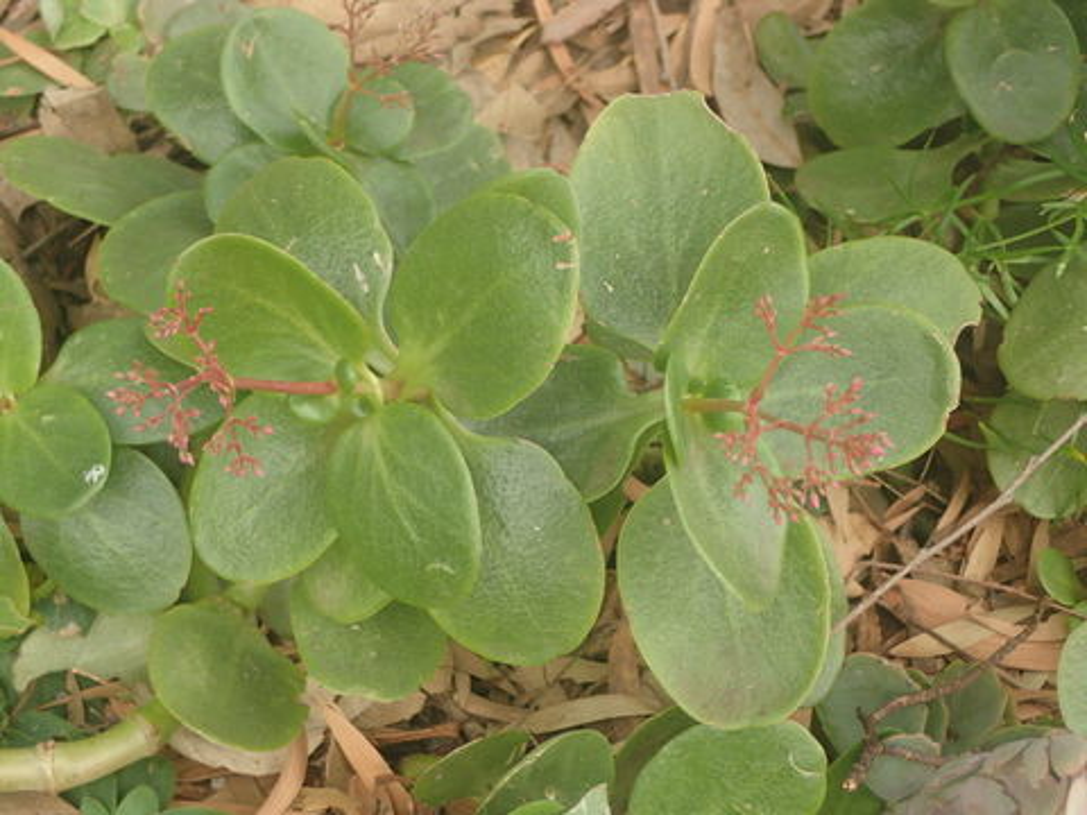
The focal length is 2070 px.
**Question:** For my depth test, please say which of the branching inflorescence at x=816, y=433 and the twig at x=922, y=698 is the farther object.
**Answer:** The twig.

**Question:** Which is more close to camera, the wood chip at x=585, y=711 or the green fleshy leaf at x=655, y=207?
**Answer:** The green fleshy leaf.

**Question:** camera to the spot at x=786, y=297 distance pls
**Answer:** About 59.7 cm.

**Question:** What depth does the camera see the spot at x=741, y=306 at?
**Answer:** About 59.8 cm.

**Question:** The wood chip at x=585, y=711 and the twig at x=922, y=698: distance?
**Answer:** About 11.7 cm.

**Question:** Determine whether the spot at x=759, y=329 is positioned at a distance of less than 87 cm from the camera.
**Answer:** Yes.

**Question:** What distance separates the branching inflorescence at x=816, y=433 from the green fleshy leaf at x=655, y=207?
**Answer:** About 9.5 cm.

